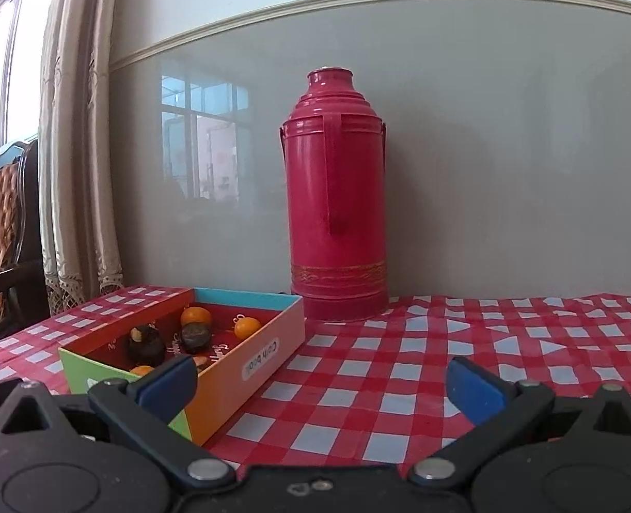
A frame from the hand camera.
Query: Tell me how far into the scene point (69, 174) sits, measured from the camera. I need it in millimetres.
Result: That's 696 millimetres.
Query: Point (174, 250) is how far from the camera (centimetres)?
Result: It's roughly 78.3 centimetres from the lens.
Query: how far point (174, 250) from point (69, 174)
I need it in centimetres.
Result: I'd say 29.7 centimetres.
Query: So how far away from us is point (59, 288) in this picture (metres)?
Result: 0.712 metres from the camera.
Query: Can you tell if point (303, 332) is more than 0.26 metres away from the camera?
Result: yes
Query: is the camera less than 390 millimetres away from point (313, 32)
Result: no
